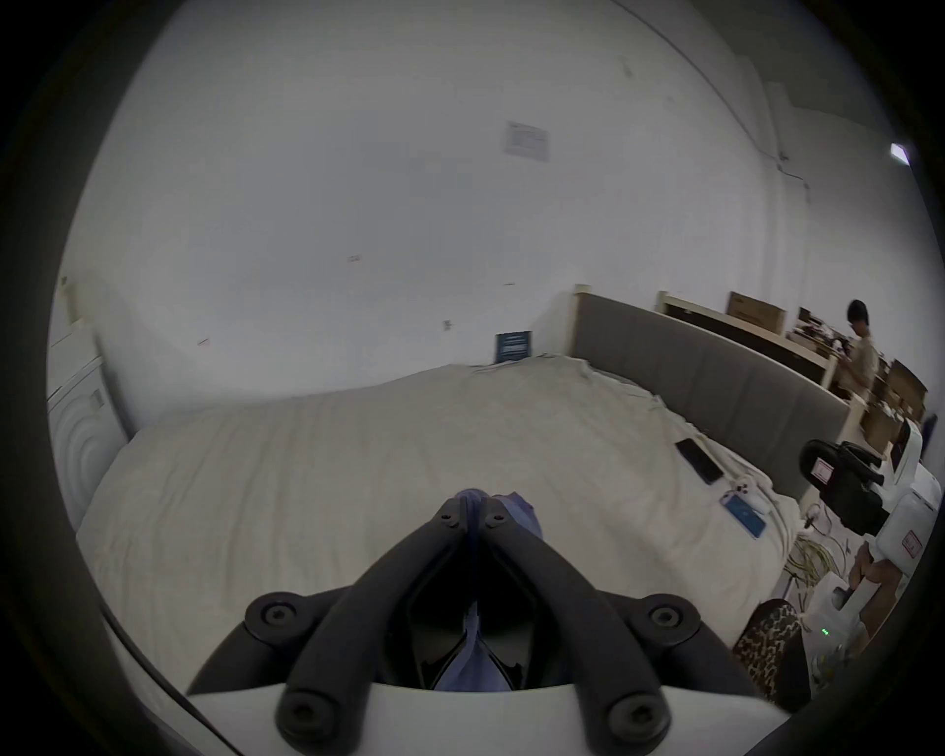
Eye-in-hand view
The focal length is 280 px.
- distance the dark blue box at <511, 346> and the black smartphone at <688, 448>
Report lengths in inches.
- Estimated: 33.3 inches.
